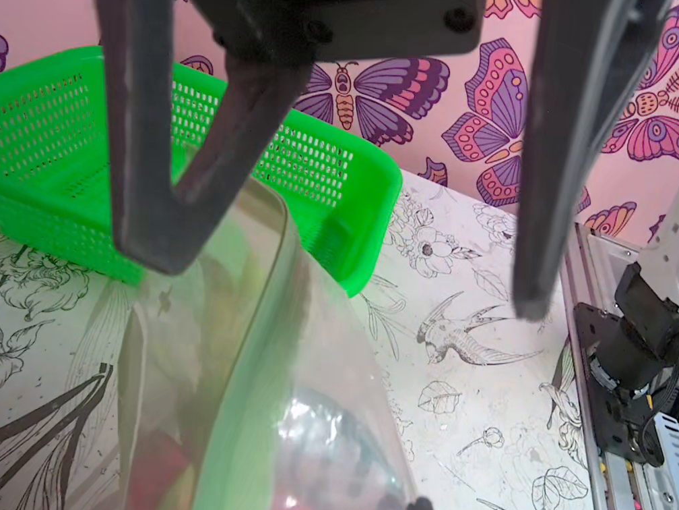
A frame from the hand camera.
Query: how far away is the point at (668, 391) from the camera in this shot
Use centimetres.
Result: Roughly 44.6 cm.
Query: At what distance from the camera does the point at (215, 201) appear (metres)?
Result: Roughly 0.104 m.
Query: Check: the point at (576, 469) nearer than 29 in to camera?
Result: Yes.
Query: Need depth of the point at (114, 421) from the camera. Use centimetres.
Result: Roughly 35.9 cm.
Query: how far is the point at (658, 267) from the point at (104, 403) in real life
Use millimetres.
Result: Roughly 475 mm.
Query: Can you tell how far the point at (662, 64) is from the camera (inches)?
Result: Roughly 21.7 in.
